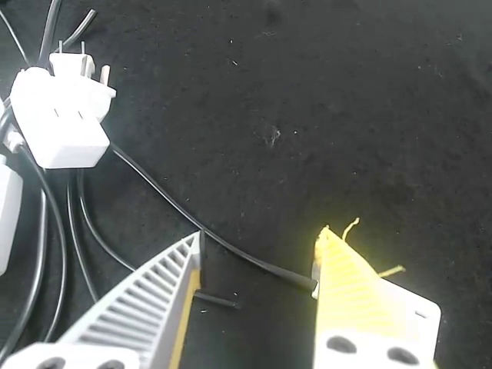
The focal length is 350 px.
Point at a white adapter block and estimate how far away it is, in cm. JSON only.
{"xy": [65, 137], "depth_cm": 16.4}
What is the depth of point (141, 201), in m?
0.19
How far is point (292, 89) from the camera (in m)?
0.25
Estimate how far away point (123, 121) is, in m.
0.21
